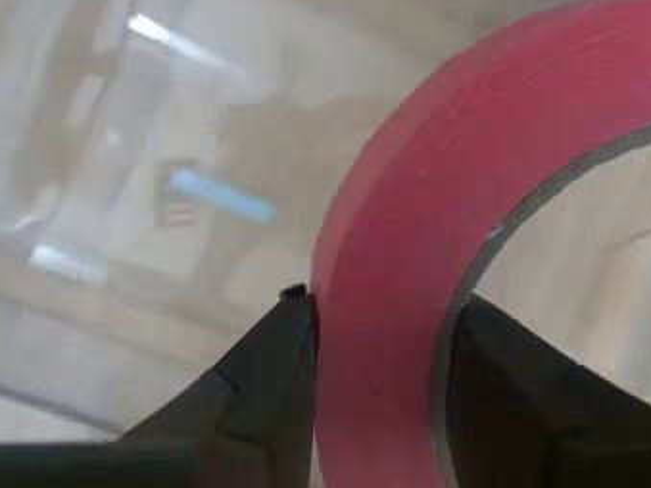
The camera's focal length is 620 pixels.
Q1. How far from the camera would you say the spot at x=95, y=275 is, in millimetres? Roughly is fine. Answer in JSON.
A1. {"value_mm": 267}

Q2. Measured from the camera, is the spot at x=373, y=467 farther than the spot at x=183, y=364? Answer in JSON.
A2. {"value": false}

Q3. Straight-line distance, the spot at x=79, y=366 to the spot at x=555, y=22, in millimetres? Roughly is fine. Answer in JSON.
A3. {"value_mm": 250}

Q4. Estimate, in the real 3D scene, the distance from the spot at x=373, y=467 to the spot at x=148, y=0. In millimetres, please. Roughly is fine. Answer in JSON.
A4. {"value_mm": 218}

